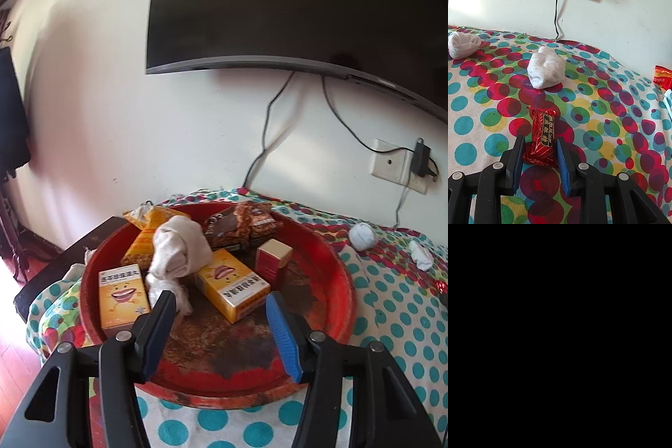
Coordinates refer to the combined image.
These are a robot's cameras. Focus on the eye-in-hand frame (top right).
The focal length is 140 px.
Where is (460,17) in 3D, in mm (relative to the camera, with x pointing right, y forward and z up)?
(-284, 248, 283)

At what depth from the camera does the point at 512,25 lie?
26.6cm

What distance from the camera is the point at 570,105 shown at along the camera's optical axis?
170 mm

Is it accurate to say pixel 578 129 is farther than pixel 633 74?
No

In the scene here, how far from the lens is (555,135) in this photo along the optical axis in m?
0.140

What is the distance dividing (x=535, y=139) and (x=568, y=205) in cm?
6.8

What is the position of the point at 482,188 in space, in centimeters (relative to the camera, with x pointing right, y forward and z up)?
(-3.8, 5.4, -4.0)

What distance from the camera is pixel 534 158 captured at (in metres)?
0.107

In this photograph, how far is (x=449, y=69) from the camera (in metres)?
0.163

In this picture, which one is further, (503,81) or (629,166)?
(503,81)

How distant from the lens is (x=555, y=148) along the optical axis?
0.114 meters

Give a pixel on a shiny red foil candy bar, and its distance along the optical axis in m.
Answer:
[542, 133], 0.114 m

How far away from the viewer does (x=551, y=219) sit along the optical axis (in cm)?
8.9

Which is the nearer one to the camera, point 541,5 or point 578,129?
point 578,129

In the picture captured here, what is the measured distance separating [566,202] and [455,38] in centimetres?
26.6

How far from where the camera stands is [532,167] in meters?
0.115

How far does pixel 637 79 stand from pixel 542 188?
27.4cm

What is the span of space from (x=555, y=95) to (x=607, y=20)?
19.7cm
